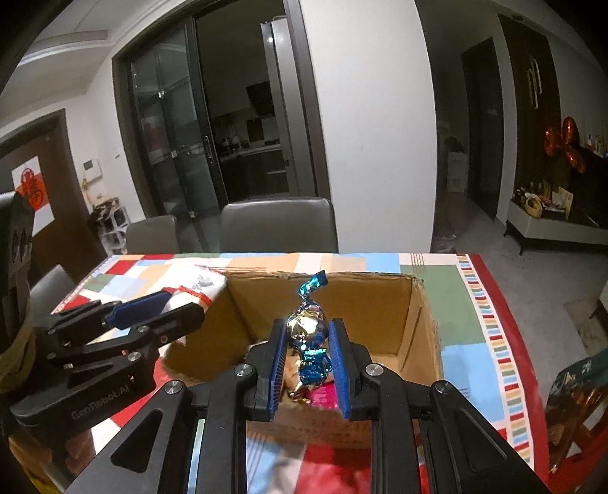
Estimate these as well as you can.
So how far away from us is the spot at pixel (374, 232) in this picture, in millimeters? about 1343mm
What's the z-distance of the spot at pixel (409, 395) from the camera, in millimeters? about 64mm
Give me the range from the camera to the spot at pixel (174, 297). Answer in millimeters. about 160mm
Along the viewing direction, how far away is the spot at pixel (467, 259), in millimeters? about 457mm
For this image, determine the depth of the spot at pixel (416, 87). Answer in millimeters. about 864mm
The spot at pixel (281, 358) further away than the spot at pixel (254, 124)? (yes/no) no
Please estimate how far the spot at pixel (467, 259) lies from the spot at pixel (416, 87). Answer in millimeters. about 931mm
